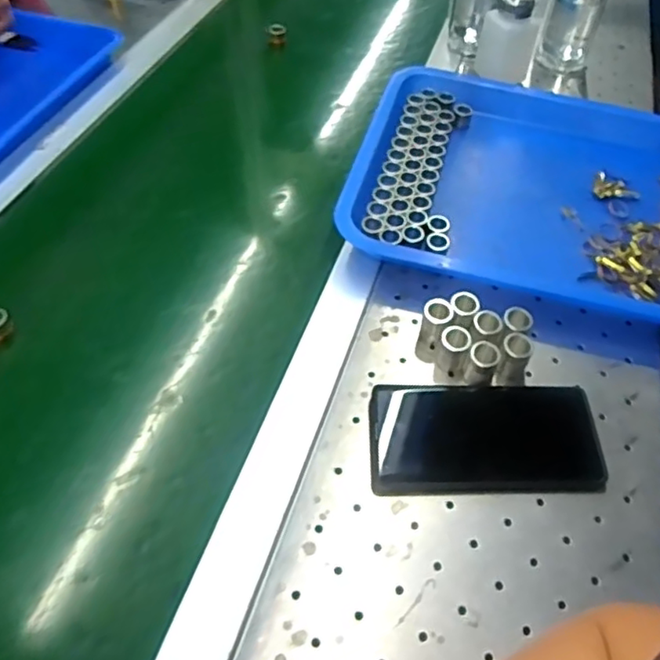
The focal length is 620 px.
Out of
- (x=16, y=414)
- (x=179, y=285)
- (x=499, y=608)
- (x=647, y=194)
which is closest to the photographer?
(x=499, y=608)

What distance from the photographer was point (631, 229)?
0.539 meters

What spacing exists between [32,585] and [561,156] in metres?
0.576

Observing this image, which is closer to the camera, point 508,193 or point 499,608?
point 499,608

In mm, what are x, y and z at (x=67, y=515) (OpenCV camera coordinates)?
(-162, 114, 425)

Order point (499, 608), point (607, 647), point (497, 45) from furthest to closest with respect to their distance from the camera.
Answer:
point (497, 45) > point (499, 608) > point (607, 647)

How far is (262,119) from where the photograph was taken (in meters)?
1.035

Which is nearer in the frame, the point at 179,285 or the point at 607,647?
the point at 607,647

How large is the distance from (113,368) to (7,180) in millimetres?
248

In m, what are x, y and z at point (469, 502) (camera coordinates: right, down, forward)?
(0.095, 0.115, 0.421)

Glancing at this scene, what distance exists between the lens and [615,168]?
1.983 feet

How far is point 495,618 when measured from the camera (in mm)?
382

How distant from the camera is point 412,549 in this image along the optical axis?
404 millimetres

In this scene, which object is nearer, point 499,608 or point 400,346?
point 499,608

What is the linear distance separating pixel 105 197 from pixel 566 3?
574 mm

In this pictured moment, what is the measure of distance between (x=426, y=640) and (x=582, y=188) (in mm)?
432

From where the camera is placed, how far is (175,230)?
57.3 cm

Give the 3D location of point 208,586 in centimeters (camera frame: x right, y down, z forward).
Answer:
(-7.4, 15.8, 41.7)

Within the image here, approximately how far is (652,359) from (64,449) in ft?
1.456

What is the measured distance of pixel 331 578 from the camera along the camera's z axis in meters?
0.396

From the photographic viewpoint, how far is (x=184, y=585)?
39.4 centimetres

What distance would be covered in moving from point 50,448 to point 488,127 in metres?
0.517

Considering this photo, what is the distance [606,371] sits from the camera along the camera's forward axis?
1.579 feet
